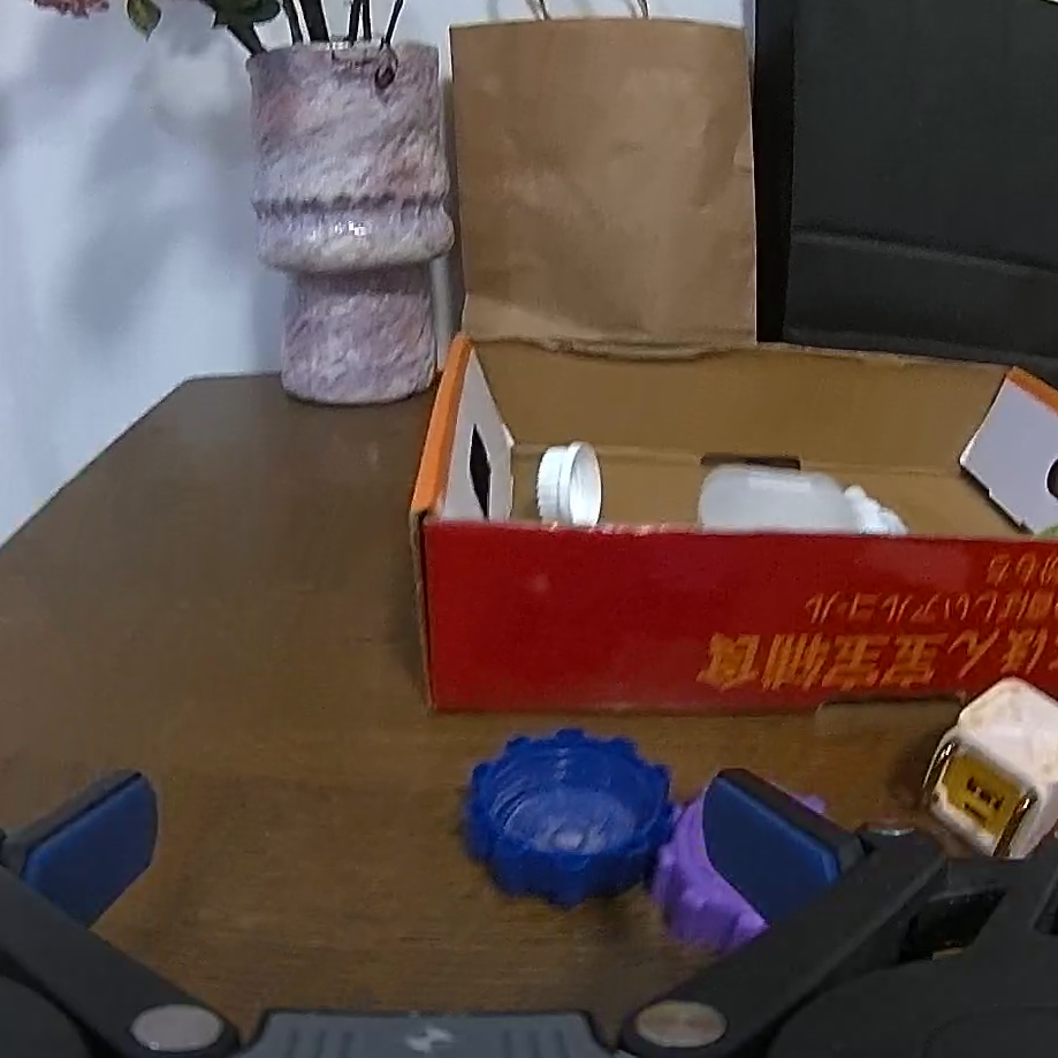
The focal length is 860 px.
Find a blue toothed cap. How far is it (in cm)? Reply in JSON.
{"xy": [568, 817], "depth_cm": 21.7}
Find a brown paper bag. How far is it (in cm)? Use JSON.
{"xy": [600, 179], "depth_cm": 52.7}
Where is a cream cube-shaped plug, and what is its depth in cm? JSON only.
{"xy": [1009, 766], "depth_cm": 19.5}
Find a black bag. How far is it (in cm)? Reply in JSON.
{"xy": [945, 167], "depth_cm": 44.7}
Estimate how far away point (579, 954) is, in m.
0.196
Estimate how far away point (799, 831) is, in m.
0.105
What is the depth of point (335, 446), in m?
0.509
